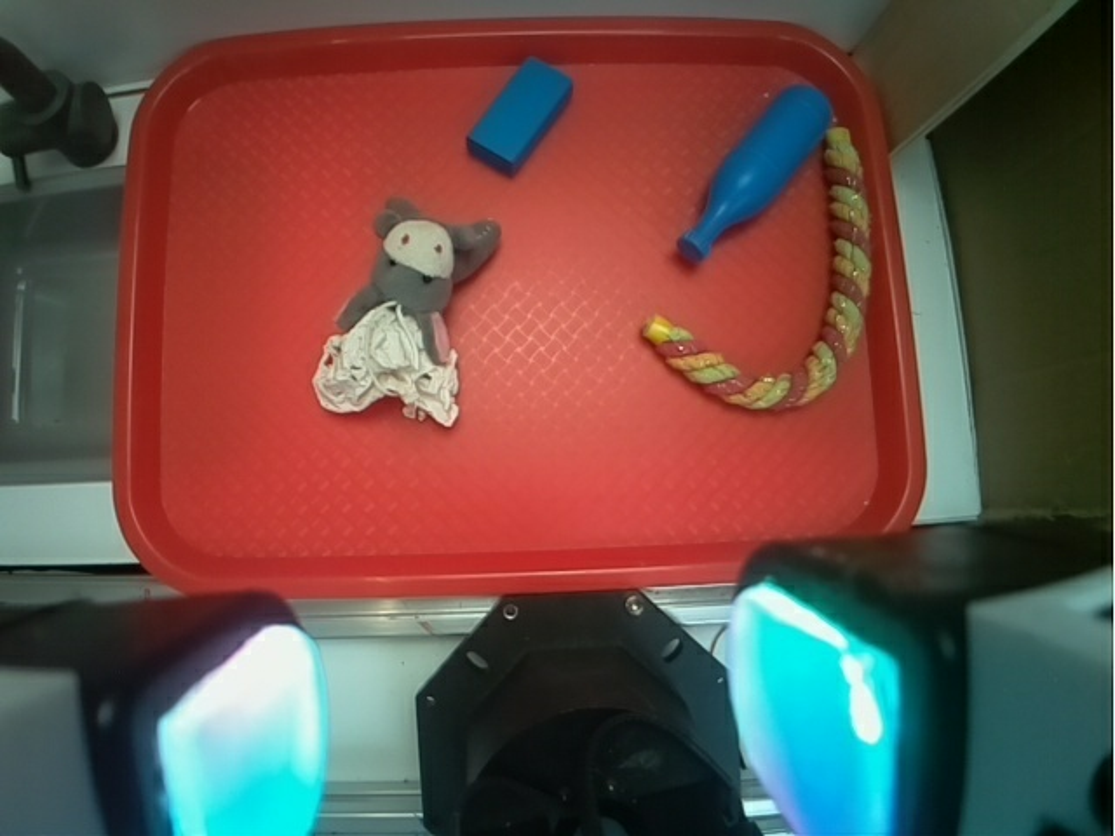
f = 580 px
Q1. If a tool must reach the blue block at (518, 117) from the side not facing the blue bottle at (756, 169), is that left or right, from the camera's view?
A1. Left

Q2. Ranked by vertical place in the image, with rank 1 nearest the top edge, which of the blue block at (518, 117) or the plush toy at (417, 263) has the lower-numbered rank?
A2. The blue block

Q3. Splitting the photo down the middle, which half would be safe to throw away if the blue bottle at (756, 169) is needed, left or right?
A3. Left

